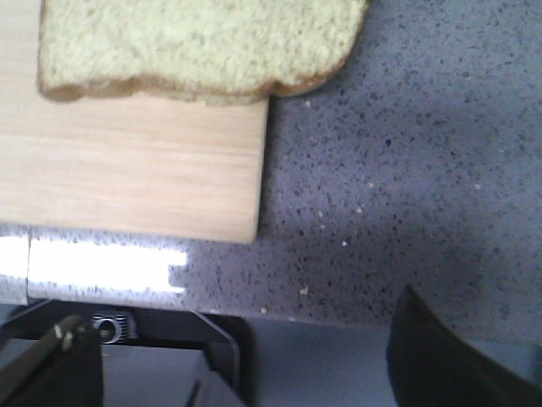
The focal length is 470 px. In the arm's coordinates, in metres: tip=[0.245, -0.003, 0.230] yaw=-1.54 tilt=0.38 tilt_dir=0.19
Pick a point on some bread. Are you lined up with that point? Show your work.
Bread: at (213, 52)
Spot straight below the gripper: (258, 286)
Error right in the picture ≈ -0.016 m
Error up in the picture ≈ 0.106 m
Picture right, in the arm's axes = (cos(yaw), sin(yaw)) = (cos(-1.54), sin(-1.54)) = (0.031, -1.000)
Picture up, in the arm's axes = (-sin(yaw), cos(yaw)) = (1.000, 0.031)
Move = error right × picture right + error up × picture up = -0.016 × (0.031, -1.000) + 0.106 × (1.000, 0.031) = (0.106, 0.019) m
Goal = tip + move = (0.245, -0.003) + (0.106, 0.019) = (0.351, 0.016) m
Distance to move = √(0.106² + 0.019²) = 0.108 m
Lined up (within 0.02 m)? 0.108 ≥ 0.02, so no
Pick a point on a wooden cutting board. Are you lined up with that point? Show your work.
Wooden cutting board: at (138, 163)
Spot straight below the gripper: (258, 286)
Error right in the picture ≈ -0.054 m
Error up in the picture ≈ 0.062 m
Picture right, in the arm's axes = (cos(yaw), sin(yaw)) = (cos(-1.54), sin(-1.54)) = (0.031, -1.000)
Picture up, in the arm's axes = (-sin(yaw), cos(yaw)) = (1.000, 0.031)
Move = error right × picture right + error up × picture up = -0.054 × (0.031, -1.000) + 0.062 × (1.000, 0.031) = (0.060, 0.056) m
Goal = tip + move = (0.245, -0.003) + (0.060, 0.056) = (0.305, 0.053) m
Distance to move = √(0.060² + 0.056²) = 0.082 m
Lined up (within 0.02 m)? 0.082 ≥ 0.02, so no
